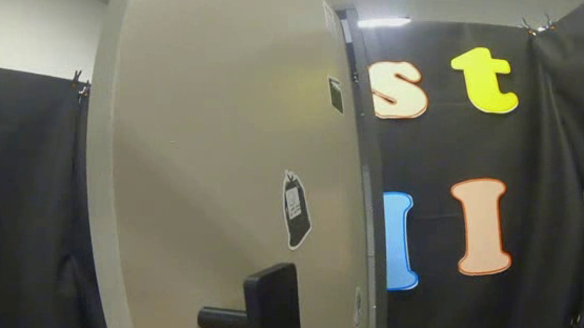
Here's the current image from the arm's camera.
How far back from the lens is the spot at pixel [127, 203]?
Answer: It's about 9.2 cm away.
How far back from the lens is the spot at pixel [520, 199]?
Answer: It's about 82.1 cm away.
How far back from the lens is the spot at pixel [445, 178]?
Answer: It's about 89.2 cm away.
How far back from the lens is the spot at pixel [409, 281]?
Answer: It's about 81.6 cm away.
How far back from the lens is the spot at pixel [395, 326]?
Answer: It's about 81.0 cm away.
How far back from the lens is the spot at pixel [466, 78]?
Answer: It's about 94.7 cm away.
